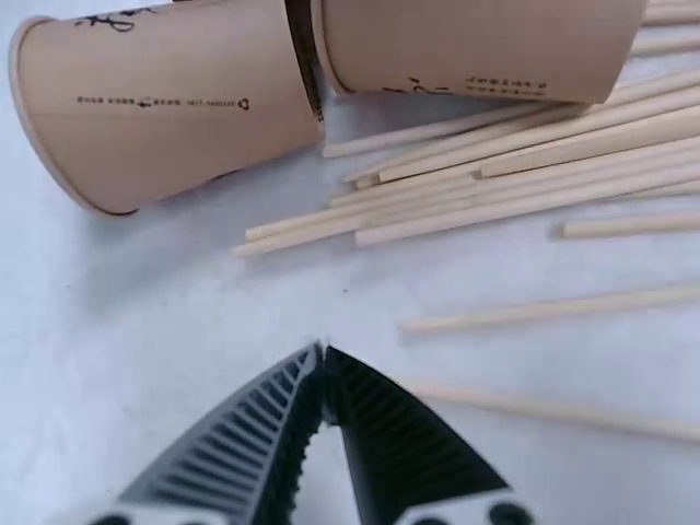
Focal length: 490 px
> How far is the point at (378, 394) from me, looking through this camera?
Around 10.9 cm
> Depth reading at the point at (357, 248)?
Around 17.7 cm
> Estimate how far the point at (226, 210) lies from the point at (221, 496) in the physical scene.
Around 13.6 cm
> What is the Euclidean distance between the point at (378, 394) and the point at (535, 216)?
Around 8.8 cm
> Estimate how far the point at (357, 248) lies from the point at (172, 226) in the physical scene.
Around 8.2 cm
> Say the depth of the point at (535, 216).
Around 16.2 cm
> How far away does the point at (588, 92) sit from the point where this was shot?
Around 14.9 cm
